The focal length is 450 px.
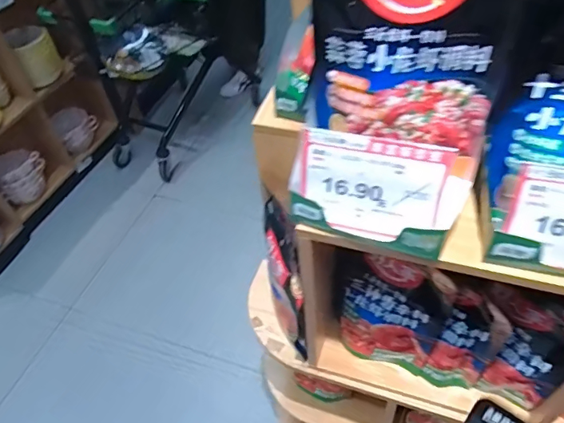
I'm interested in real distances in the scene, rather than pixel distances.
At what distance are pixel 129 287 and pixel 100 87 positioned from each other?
1.08 meters

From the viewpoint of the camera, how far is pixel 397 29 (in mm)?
414

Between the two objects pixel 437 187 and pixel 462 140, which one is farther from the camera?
pixel 462 140

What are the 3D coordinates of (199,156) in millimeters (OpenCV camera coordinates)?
(-446, -299, 2450)

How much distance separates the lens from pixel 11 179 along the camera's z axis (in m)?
2.00

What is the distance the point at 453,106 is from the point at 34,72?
2.05m

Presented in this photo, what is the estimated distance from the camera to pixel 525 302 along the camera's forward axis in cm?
57.4

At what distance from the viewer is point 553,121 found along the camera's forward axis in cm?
39.0

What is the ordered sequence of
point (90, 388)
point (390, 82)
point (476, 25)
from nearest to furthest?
point (476, 25) → point (390, 82) → point (90, 388)

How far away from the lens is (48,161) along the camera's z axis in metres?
2.19

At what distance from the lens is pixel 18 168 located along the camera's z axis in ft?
6.67

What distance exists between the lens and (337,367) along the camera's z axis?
0.79 m

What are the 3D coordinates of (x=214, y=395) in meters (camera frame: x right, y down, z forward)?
(-0.252, 0.687, 1.696)

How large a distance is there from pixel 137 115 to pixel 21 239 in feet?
3.09

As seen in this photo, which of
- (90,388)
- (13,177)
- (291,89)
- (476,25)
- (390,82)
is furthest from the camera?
(13,177)

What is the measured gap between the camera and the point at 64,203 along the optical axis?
221.7 centimetres

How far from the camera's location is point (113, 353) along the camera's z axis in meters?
1.75

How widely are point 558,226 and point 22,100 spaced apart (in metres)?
2.11

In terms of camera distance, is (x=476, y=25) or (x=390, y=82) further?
(x=390, y=82)

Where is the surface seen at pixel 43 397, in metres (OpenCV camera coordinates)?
(-0.864, 0.673, 1.646)

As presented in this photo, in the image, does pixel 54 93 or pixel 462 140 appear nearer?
pixel 462 140

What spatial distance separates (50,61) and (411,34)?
6.746 feet

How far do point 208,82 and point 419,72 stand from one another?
242.6 centimetres
